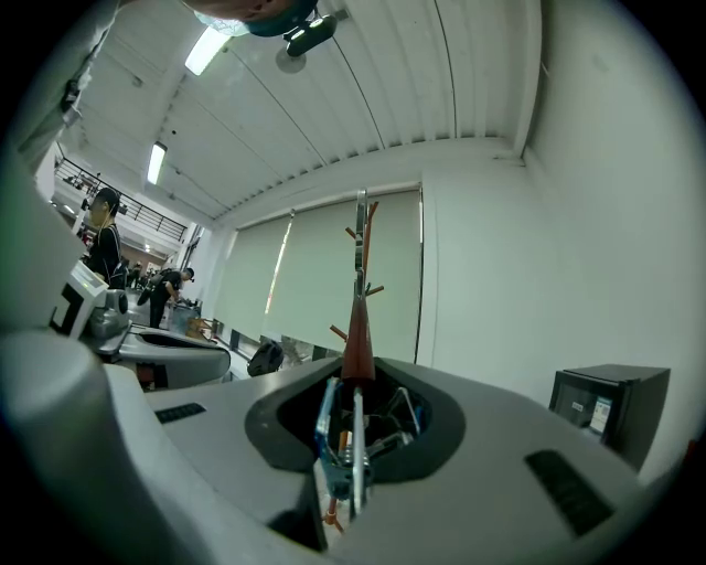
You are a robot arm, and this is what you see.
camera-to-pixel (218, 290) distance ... 2.87 m
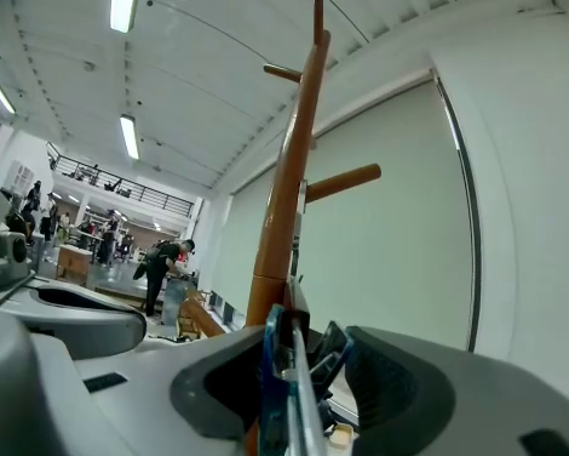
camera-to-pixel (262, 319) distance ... 0.15 m
